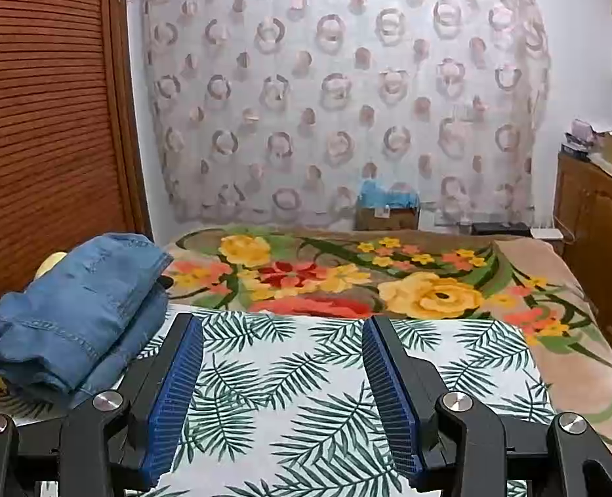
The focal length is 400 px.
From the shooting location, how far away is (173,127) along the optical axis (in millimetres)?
2054

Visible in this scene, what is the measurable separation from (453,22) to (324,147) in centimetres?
91.6

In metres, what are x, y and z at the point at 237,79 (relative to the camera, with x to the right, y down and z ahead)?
(-0.339, -0.842, 1.917)

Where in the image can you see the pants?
[76,319]

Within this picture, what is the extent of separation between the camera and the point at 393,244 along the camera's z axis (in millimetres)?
1249

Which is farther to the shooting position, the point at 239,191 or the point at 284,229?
the point at 239,191

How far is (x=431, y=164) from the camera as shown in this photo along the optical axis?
1.95 metres

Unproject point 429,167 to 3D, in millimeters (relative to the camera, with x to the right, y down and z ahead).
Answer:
(615, -394, 1952)

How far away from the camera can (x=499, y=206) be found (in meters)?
1.93

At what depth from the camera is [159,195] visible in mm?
2204

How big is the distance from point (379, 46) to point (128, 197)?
135.4 centimetres

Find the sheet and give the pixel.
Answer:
(299, 431)

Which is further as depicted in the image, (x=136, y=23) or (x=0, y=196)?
(x=136, y=23)

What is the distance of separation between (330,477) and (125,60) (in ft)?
4.17

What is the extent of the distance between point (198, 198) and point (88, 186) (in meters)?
1.19

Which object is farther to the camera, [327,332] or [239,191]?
[239,191]

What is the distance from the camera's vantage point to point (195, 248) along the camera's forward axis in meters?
1.27

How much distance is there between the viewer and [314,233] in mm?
1400

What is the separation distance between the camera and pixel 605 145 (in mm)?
1468
